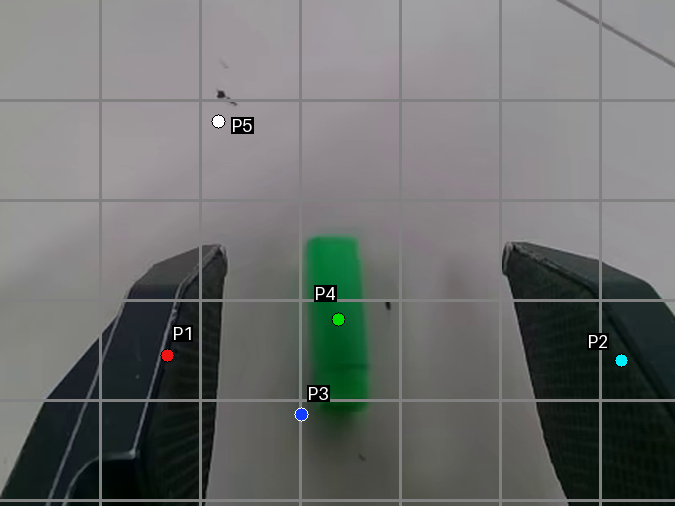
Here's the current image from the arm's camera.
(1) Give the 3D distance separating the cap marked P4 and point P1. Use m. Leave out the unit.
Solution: 0.046
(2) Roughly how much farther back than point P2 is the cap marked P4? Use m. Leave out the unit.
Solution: 0.038
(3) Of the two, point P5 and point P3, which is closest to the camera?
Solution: point P3
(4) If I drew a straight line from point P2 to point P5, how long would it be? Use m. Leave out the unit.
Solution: 0.099
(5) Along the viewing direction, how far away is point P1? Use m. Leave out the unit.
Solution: 0.066
